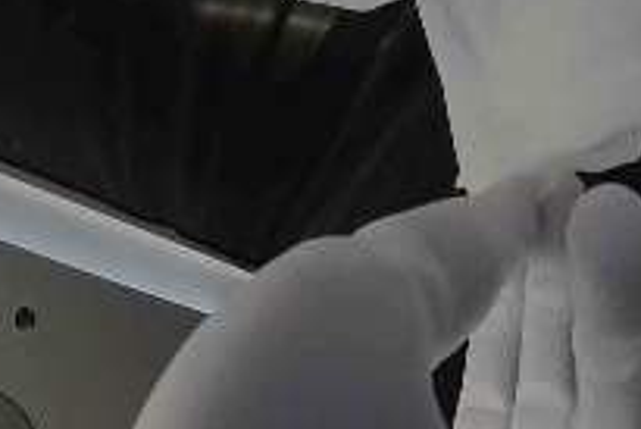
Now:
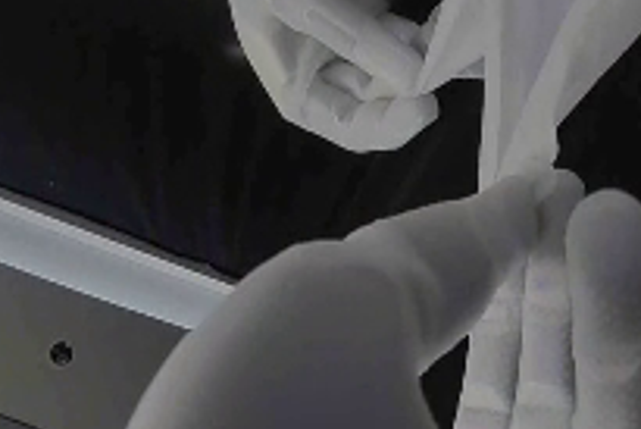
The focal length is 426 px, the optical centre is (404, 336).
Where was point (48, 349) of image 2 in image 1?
[12, 314]
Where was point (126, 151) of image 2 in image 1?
[92, 115]
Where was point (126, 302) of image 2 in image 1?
[90, 266]
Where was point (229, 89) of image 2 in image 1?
[198, 56]
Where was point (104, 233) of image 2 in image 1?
[69, 196]
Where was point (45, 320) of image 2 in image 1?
[9, 285]
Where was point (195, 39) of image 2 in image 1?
[165, 5]
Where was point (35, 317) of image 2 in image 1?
[0, 282]
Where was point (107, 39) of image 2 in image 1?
[77, 2]
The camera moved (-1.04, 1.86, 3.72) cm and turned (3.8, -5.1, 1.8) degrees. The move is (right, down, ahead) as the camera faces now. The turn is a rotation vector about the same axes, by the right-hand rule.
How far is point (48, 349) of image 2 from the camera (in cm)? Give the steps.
In image 1: (12, 314)
Lens distortion: too large to triangulate
Depth ≈ 105.2 cm
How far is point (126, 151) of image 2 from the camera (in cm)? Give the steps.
In image 1: (92, 115)
Lens distortion: too large to triangulate
Depth ≈ 117.1 cm
